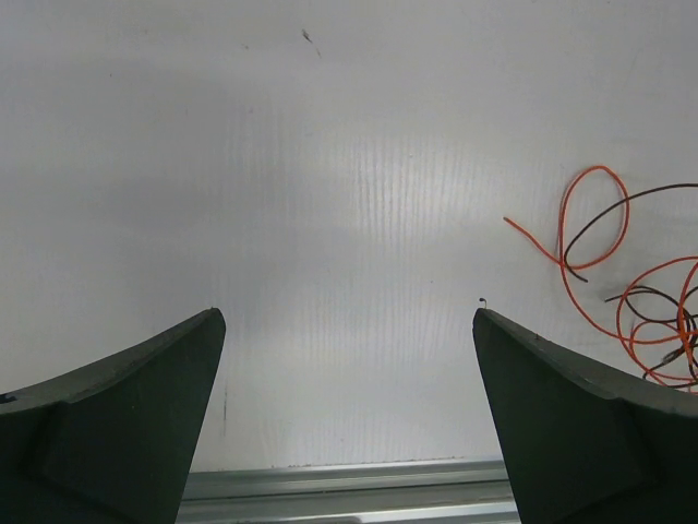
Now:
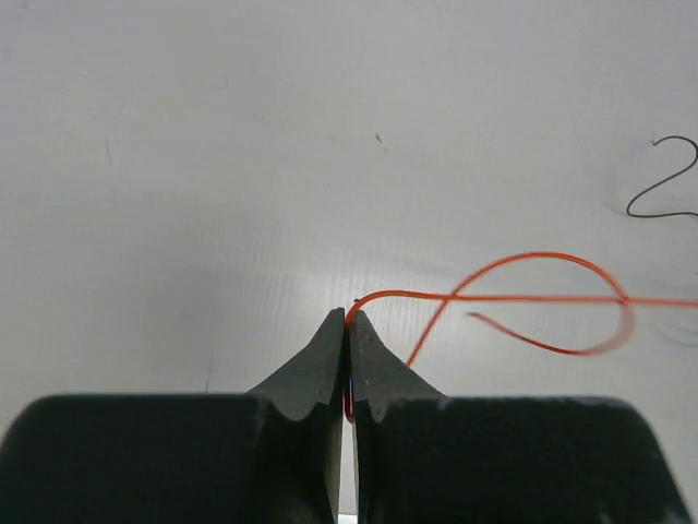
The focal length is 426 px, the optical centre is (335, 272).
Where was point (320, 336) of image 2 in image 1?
on the gripper
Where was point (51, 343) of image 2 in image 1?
out of view
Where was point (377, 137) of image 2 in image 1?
[305, 34]
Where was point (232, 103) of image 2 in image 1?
[98, 16]
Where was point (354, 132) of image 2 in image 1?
[273, 33]
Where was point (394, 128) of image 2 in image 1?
[325, 18]
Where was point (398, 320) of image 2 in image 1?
[363, 266]
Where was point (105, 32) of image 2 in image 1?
out of view
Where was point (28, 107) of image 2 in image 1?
out of view
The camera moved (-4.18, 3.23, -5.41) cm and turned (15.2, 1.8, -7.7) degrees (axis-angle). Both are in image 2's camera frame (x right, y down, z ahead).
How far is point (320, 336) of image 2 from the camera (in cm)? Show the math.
In image 1: it moves with the camera, so can't triangulate
Depth ≈ 11.3 cm
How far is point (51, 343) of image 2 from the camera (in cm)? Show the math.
In image 1: out of view, so can't triangulate
Depth ≈ 28.5 cm
